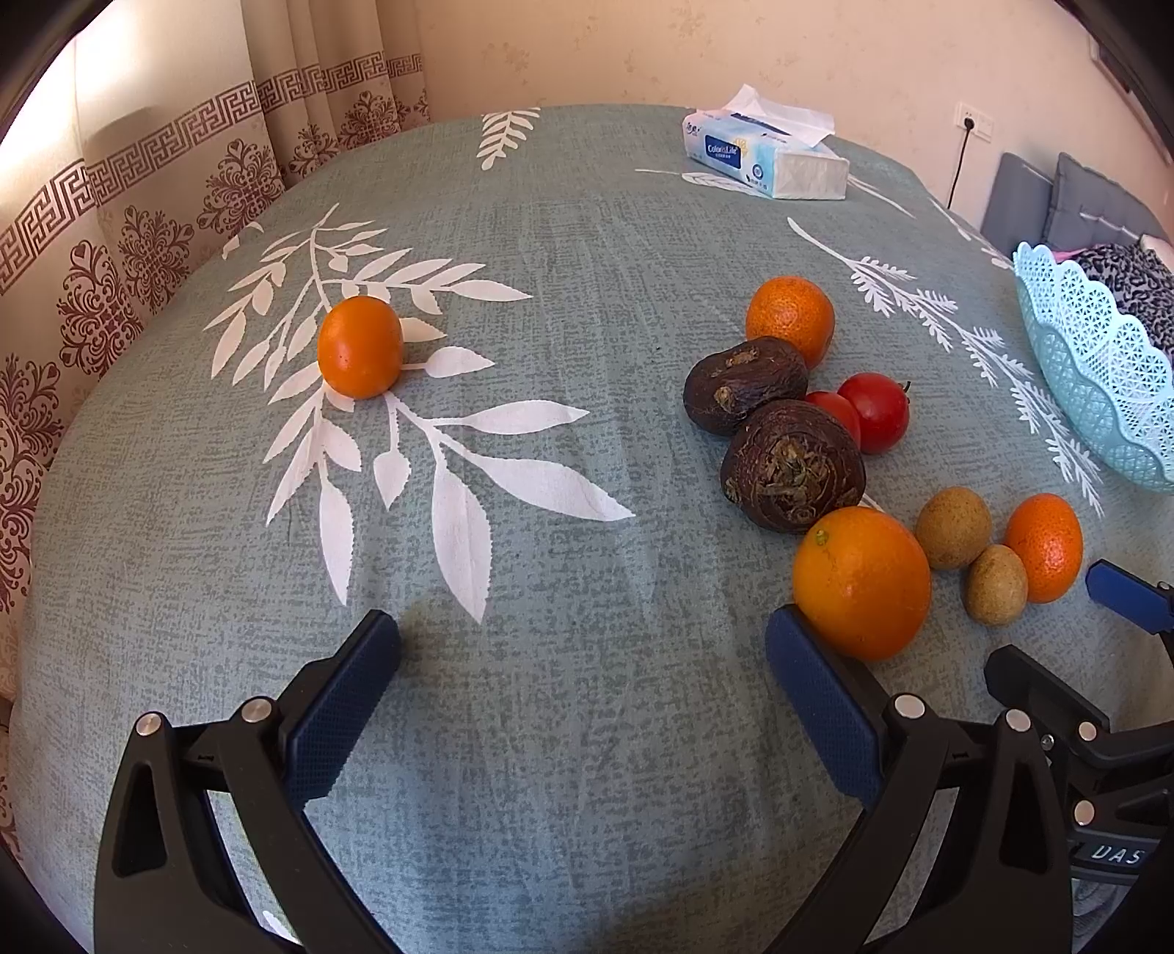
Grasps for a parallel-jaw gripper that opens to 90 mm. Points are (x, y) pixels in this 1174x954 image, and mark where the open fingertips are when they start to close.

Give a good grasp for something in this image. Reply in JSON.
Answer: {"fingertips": [[306, 401], [432, 335]]}

